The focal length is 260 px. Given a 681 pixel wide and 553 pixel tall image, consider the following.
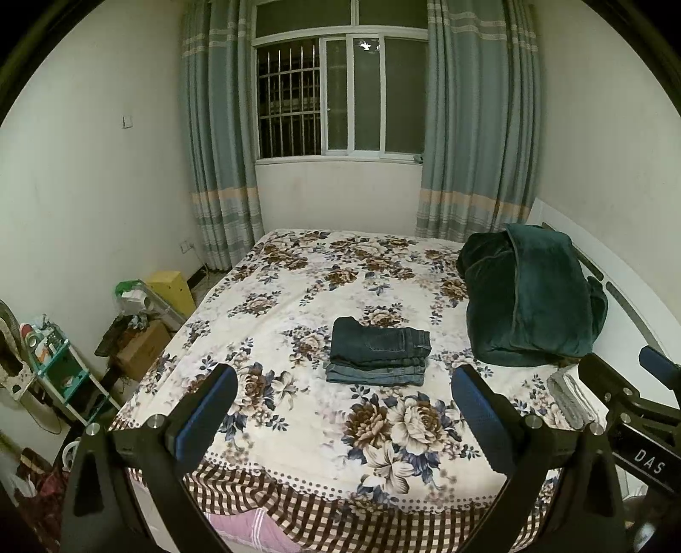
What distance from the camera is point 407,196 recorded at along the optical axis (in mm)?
1767

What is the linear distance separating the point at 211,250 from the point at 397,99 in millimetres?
2003

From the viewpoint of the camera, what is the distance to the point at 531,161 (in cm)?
133.8

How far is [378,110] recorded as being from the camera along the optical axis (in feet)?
5.13

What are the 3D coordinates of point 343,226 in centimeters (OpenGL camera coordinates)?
(0.6, 44.8, -199.3)

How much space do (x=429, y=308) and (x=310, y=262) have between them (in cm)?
69.1

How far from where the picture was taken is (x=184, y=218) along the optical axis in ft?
6.24

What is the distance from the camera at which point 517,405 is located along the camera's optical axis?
661 millimetres

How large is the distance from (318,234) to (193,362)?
46.45 inches

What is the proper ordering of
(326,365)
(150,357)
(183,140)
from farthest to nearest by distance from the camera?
(183,140)
(150,357)
(326,365)

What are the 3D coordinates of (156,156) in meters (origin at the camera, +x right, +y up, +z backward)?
(-1.405, 0.963, -1.414)

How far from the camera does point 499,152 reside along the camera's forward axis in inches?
53.76

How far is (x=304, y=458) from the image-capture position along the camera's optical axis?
0.57 metres

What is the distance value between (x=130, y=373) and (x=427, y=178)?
232.2cm

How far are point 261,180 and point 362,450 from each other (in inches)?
77.95

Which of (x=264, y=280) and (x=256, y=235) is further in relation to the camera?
(x=256, y=235)

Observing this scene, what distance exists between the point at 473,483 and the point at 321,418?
0.48 m

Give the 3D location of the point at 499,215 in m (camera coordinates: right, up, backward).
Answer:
(1.140, 0.499, -1.596)

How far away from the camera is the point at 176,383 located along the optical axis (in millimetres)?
740

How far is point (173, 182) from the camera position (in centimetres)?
167.7

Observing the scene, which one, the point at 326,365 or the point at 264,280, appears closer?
the point at 326,365

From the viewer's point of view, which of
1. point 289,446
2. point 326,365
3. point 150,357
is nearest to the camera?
point 289,446

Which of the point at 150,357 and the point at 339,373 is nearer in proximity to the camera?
the point at 339,373
